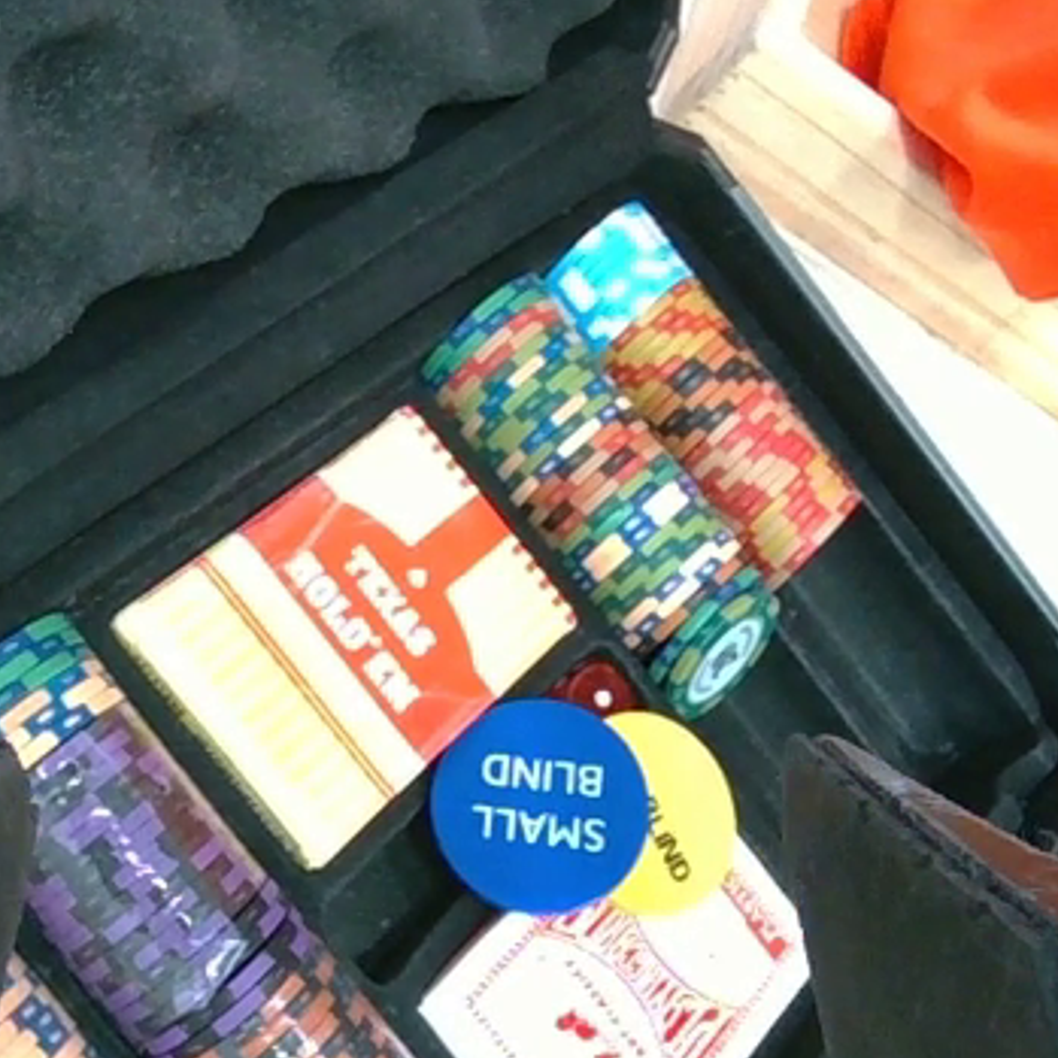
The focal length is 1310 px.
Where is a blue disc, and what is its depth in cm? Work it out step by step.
Position in the image: (538, 798)
Edge pixels: (431, 807), (647, 807)
Span in the image = 647 − 431 = 216 px
Actual span ≈ 4.8 cm
Distance from the camera = focal length × actual span ÷ span in the image = 1310 × 4.8 ÷ 216 = 29.1 cm
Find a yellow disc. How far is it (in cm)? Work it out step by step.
Position in the image: (680, 871)
Edge pixels: (670, 719), (673, 910)
Span in the image = √((673 − 670)² + (910 − 719)²) = 191 px
Actual span ≈ 4.4 cm
Distance from the camera = focal length × actual span ÷ span in the image = 1310 × 4.4 ÷ 191 = 30.2 cm
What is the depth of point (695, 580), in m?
0.310
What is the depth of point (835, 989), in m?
0.130
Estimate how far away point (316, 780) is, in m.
0.271
